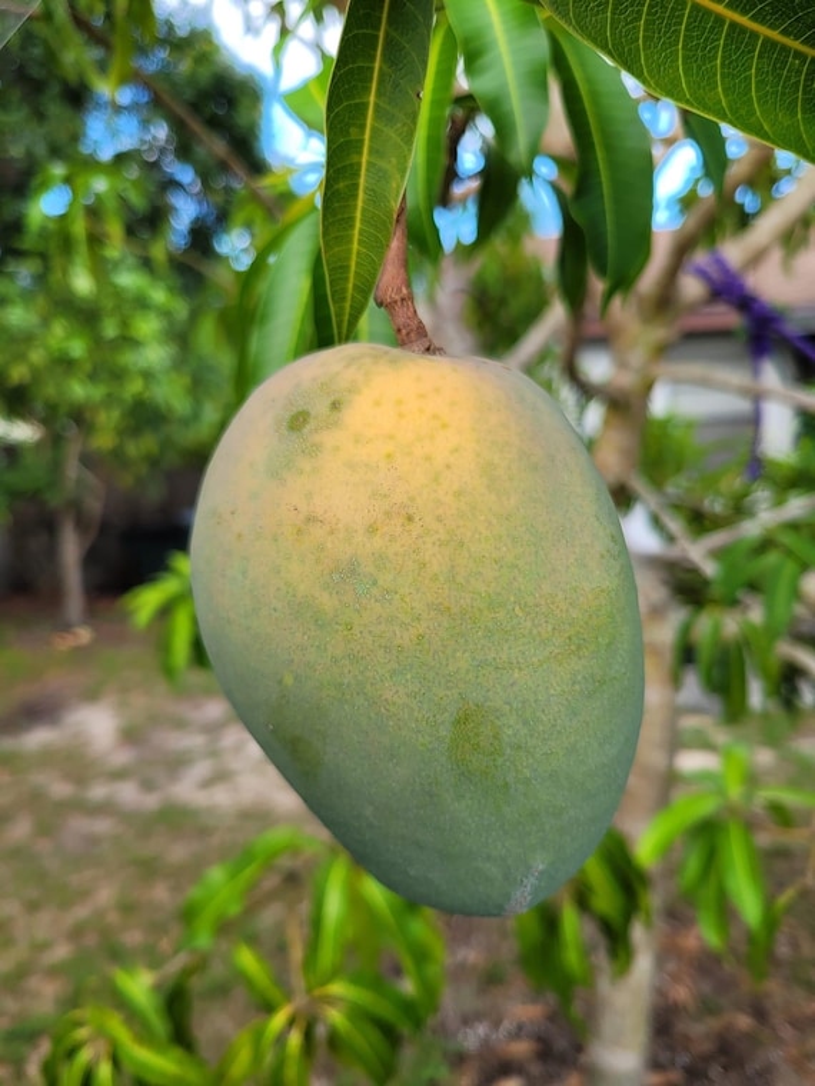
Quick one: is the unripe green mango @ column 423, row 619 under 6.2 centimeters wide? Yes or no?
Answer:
no
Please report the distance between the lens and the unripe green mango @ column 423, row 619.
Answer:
26.0 centimeters
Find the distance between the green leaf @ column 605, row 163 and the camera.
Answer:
33.2 centimeters
